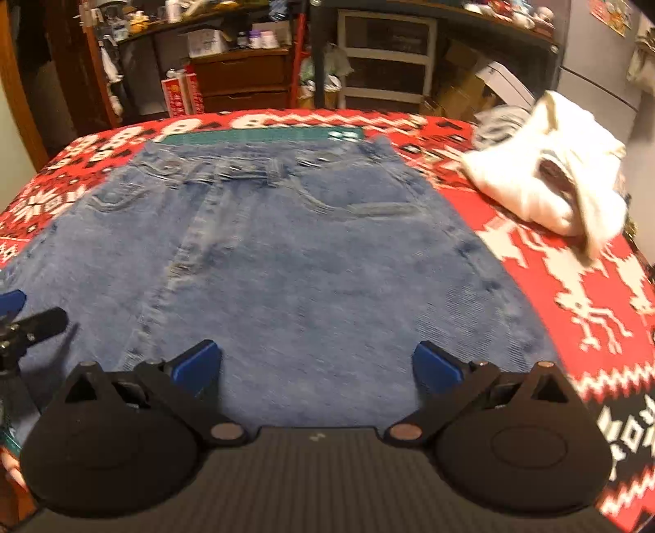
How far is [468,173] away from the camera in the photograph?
279 mm

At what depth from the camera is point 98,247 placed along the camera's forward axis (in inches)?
8.77

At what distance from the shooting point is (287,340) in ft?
0.541

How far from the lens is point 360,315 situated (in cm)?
17.4

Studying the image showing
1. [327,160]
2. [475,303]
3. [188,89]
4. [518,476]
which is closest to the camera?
[518,476]

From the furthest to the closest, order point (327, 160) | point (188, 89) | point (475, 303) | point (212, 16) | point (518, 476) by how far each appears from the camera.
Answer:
point (188, 89), point (212, 16), point (327, 160), point (475, 303), point (518, 476)

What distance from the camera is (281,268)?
198mm

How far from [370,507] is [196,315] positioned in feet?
0.526

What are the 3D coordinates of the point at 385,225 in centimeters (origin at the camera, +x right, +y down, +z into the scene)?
(5.2, -3.3, 22.4)

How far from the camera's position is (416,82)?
1218mm

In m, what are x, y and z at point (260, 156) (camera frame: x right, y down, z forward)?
(-0.058, -0.119, 0.304)

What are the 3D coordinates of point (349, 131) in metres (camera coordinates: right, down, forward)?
(0.043, -0.177, 0.364)

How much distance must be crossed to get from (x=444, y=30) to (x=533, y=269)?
4.592ft

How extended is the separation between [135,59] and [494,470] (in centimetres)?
237.3

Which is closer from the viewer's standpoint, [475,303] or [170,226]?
[475,303]

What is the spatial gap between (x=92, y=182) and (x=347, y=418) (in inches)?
16.91

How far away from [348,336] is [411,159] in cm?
23.7

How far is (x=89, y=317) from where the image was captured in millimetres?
176

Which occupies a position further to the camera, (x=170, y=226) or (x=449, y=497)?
(x=170, y=226)

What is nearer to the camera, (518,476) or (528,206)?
(518,476)

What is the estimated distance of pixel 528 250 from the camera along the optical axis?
0.708ft

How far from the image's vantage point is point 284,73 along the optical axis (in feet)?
3.698

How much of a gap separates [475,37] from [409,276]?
4.603 ft
